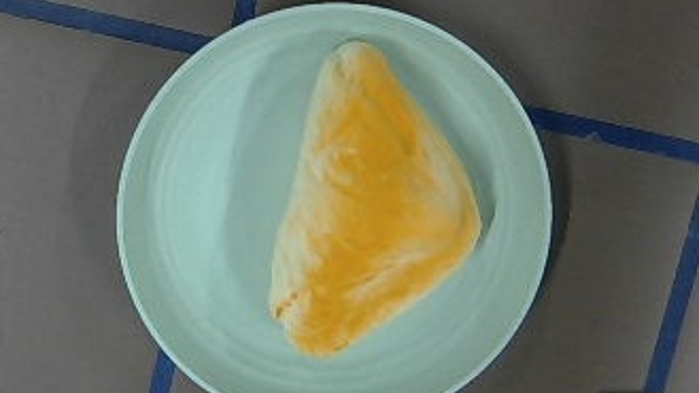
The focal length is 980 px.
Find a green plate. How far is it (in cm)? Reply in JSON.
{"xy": [209, 160], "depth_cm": 46.4}
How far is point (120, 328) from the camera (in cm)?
47.9
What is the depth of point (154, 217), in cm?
46.2
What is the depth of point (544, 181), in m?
0.454
